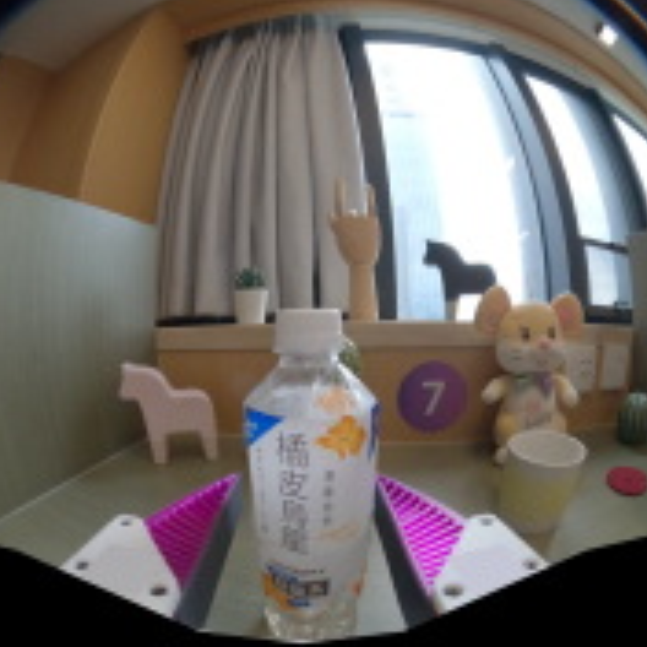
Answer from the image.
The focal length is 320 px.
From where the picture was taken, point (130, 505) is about 28.6 centimetres away.
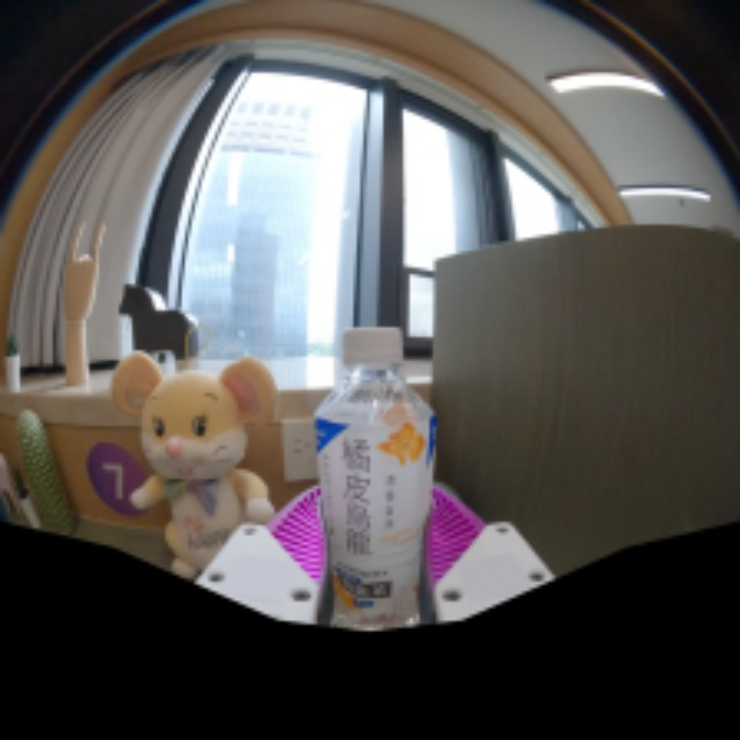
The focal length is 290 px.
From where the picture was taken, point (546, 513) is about 25.3 centimetres away.
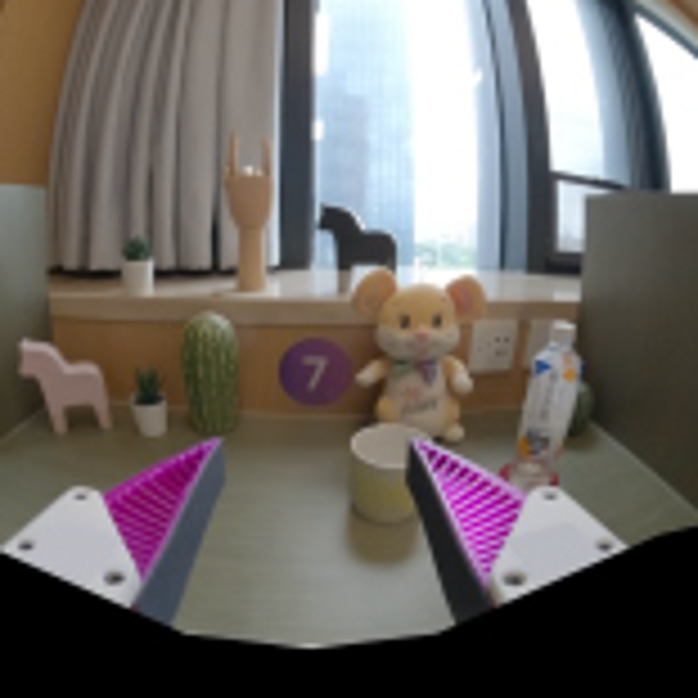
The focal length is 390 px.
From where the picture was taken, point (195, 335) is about 53.1 centimetres away.
